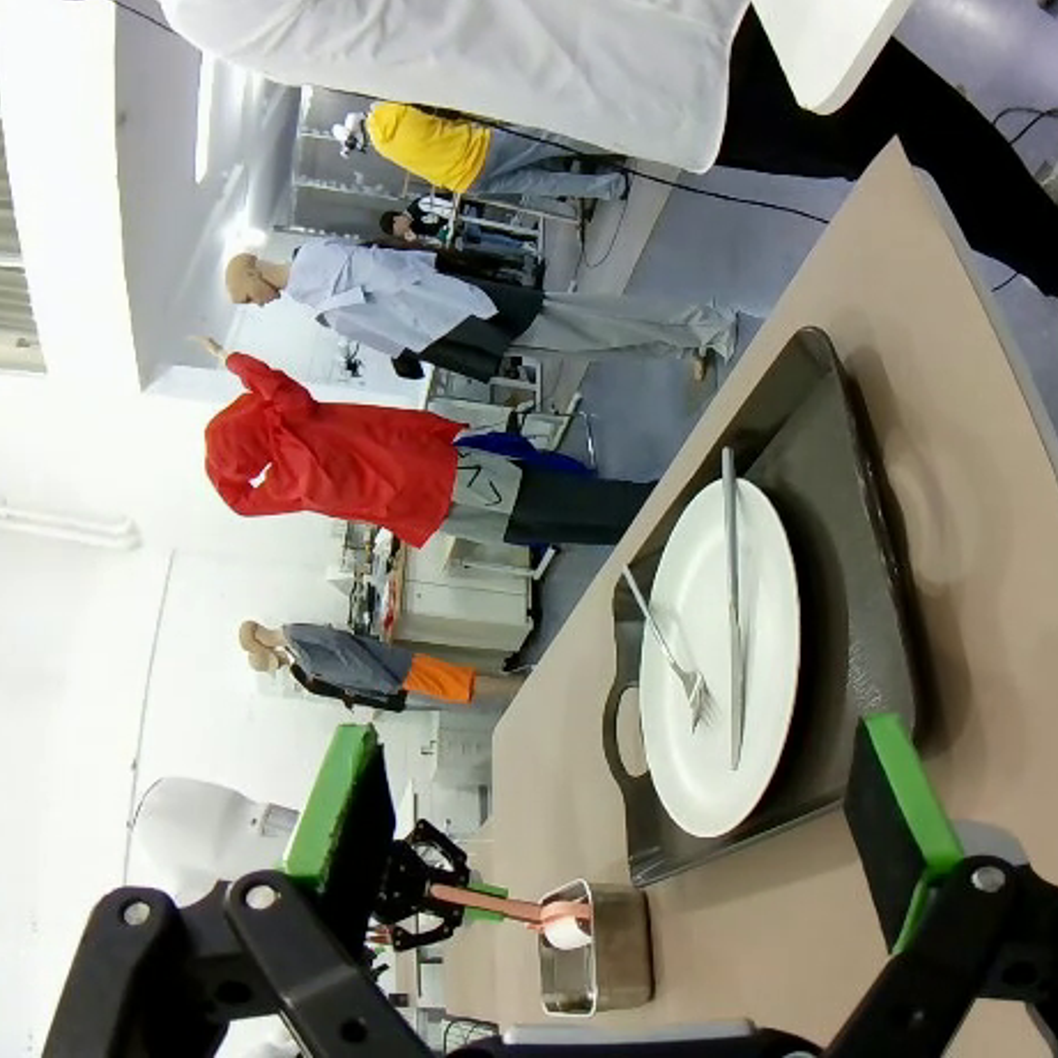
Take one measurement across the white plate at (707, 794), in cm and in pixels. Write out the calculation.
Real size ≈ 25.0 cm
Opposite edges: (719, 486), (719, 833)
Apparent size = 833 - 486 = 347 px
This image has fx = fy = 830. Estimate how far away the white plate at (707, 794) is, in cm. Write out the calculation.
Distance = focal length · real size / apparent size = 830 · 25.0 / 347 = 59.8 cm
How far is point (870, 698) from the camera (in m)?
0.437
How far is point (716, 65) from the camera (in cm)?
86.5
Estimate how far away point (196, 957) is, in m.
0.082
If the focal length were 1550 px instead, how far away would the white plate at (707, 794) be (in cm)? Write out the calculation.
Distance = focal length · real size / apparent size = 1550 · 25.0 / 347 = 111.7 cm
